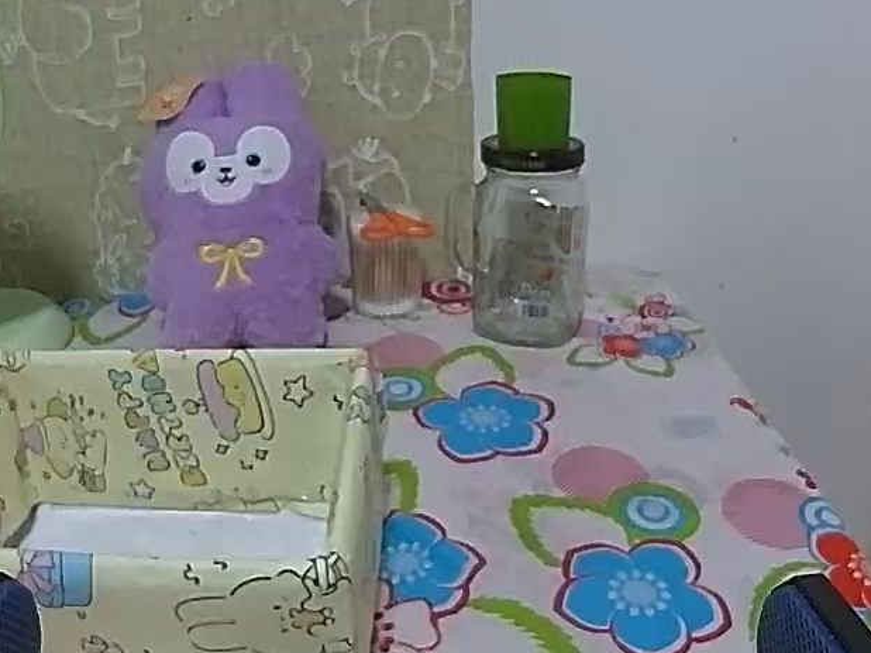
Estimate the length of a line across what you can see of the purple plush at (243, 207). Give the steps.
Physical size ≈ 12.7 cm
Opposite edges: (145, 215), (318, 201)
Size in the image = √((318 − 145)² + (215 − 201)²) = 174 px
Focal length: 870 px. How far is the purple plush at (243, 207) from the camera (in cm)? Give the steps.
Depth = focal length × physical size / size in the image = 870 × 12.7 / 174 = 63.5 cm
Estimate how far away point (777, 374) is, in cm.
78.8
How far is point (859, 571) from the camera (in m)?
0.37
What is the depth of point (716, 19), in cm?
65.1
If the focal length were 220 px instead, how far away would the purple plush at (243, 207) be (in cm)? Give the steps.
Depth = focal length × physical size / size in the image = 220 × 12.7 / 174 = 16.1 cm
